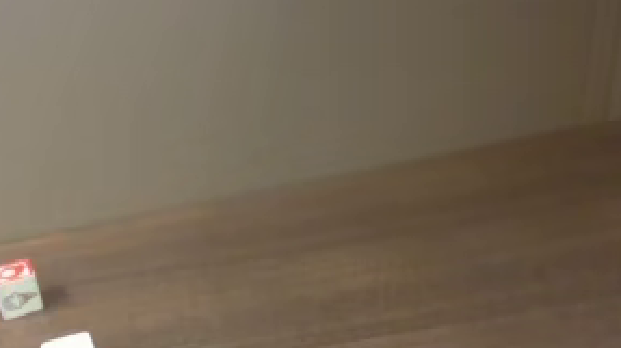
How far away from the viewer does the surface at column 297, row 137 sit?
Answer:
Approximately 650 millimeters.
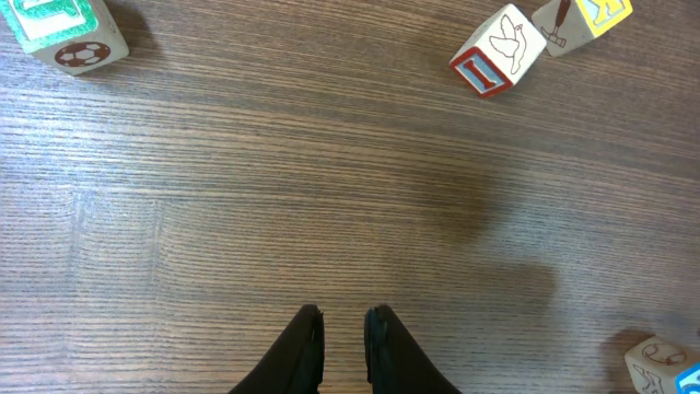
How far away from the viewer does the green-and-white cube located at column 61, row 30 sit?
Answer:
Approximately 139 millimeters.
